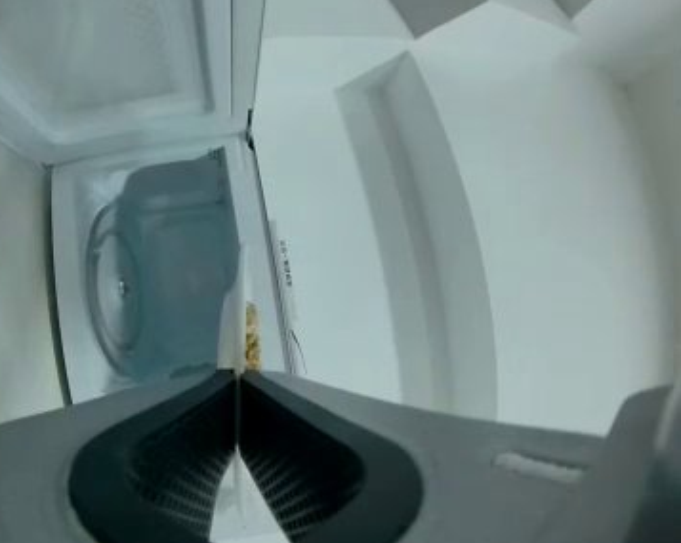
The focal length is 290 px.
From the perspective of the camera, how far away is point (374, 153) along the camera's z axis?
0.747m

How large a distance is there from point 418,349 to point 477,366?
5.79 inches

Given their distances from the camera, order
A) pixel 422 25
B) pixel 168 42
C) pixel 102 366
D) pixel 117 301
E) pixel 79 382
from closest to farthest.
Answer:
1. pixel 168 42
2. pixel 79 382
3. pixel 102 366
4. pixel 117 301
5. pixel 422 25

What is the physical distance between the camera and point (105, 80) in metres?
0.142

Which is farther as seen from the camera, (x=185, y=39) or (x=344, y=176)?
(x=344, y=176)

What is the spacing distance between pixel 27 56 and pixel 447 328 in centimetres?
90.1

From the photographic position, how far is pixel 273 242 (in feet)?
0.961

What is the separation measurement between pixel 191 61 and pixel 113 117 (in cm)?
9.8

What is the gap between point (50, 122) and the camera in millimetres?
147

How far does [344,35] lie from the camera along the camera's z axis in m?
0.529

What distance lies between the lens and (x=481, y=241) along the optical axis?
63.9 centimetres

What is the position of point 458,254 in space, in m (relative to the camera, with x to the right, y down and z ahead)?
(0.279, -0.036, 0.698)

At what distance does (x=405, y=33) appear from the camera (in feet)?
1.944

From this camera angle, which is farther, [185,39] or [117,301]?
[117,301]

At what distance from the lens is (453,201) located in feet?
2.212

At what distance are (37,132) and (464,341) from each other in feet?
2.857

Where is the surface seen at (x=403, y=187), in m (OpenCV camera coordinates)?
(0.173, -0.217, 0.769)

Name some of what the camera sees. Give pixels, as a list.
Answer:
- plate (247,330)
